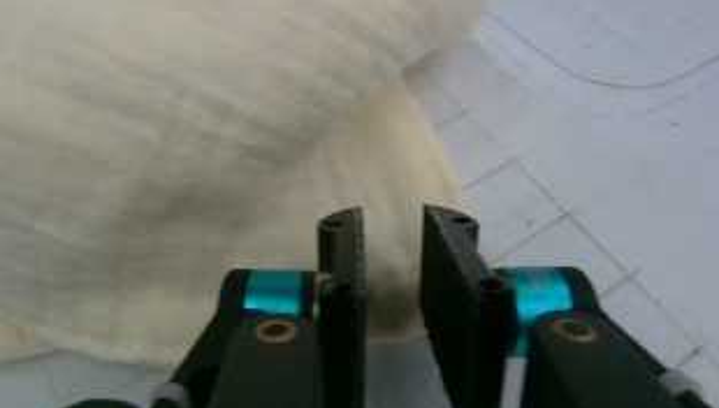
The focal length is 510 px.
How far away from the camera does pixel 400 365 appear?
3.86 inches

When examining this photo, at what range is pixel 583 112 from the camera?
141mm

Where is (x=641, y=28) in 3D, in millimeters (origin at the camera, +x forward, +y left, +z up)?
(160, -86, 53)

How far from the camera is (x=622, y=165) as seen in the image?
131 mm

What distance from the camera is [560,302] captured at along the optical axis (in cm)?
7.6

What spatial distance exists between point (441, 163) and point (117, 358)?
0.08 metres

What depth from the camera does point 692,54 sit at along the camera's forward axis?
0.15 metres

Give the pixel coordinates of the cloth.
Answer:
(117, 130)

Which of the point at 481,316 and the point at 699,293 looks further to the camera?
the point at 699,293

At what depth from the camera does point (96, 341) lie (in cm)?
8.9

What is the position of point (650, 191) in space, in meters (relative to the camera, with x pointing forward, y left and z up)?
(0.128, -0.072, 0.003)

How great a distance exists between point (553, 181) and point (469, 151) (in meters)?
0.02

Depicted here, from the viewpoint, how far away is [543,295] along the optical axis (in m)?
0.08

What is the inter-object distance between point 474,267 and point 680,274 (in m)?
0.07

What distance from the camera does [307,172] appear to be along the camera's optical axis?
110 mm

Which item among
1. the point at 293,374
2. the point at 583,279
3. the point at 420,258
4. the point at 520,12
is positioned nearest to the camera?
the point at 293,374

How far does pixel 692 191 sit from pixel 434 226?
8.0 cm

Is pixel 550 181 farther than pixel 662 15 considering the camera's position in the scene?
No
